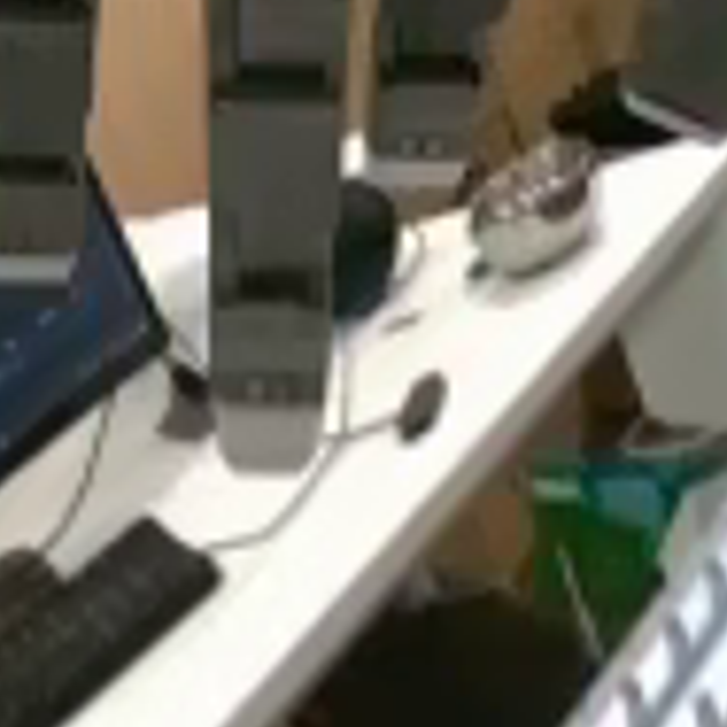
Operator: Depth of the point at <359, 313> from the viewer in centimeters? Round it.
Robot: 107cm
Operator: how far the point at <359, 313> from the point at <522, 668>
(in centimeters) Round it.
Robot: 30cm
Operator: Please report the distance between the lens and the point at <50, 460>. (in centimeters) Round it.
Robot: 113cm
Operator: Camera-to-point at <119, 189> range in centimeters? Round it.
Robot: 270cm
